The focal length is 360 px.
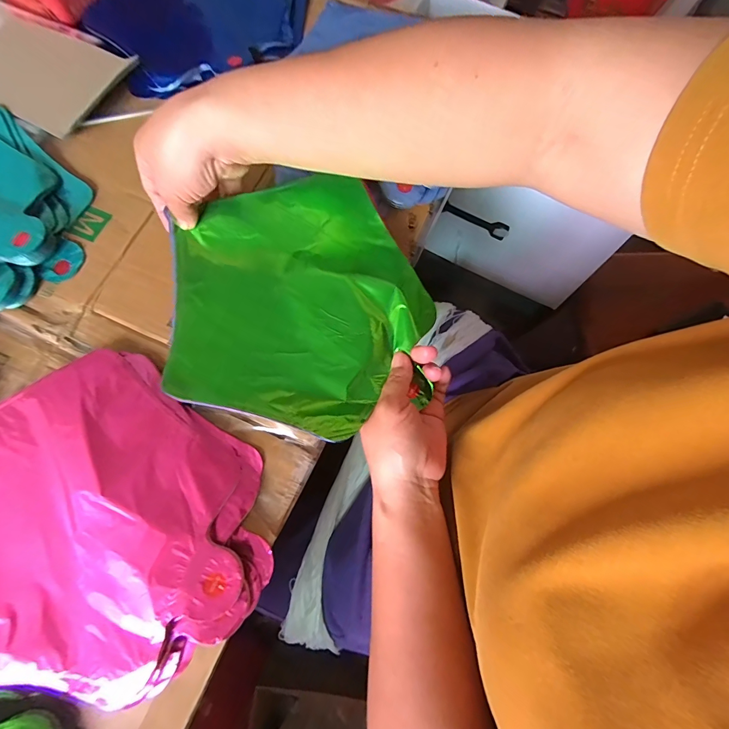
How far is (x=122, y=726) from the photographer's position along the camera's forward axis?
24.4 cm

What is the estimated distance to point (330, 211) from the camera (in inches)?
12.85

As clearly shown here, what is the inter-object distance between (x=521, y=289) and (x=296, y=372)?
51.2 centimetres

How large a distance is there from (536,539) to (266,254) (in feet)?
0.954

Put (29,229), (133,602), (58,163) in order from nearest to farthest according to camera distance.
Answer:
1. (133,602)
2. (29,229)
3. (58,163)

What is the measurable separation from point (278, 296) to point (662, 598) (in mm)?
304

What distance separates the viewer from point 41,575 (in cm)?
26.2

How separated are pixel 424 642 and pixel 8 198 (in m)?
0.519

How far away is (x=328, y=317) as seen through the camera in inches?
12.40

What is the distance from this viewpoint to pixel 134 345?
0.319 m

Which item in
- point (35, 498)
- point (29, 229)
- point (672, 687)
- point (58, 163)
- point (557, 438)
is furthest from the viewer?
point (58, 163)

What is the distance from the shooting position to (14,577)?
261 millimetres

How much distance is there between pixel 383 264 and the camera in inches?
12.69

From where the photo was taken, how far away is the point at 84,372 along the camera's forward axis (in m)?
0.297

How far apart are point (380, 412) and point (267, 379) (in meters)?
0.099

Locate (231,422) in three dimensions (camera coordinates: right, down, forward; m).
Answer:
(-0.111, 0.049, 0.304)

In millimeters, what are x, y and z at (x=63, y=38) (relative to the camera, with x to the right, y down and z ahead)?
(-343, -370, 412)

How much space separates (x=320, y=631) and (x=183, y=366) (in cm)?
37.7

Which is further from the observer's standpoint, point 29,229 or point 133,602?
point 29,229

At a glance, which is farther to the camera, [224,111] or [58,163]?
[58,163]

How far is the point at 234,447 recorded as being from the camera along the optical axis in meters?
0.295

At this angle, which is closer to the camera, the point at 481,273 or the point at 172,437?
the point at 172,437

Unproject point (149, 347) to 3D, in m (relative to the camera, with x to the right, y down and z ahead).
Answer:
(-0.190, -0.015, 0.319)
